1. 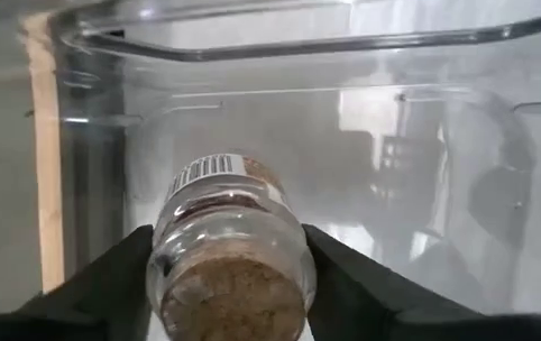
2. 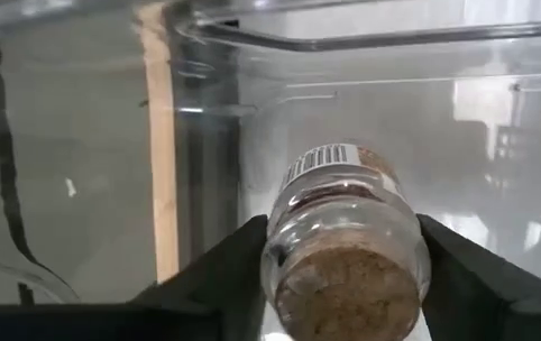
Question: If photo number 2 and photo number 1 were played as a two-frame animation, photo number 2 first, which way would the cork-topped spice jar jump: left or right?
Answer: left

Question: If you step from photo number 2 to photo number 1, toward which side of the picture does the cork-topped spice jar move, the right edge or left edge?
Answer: left edge

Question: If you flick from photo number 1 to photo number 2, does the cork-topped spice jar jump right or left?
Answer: right

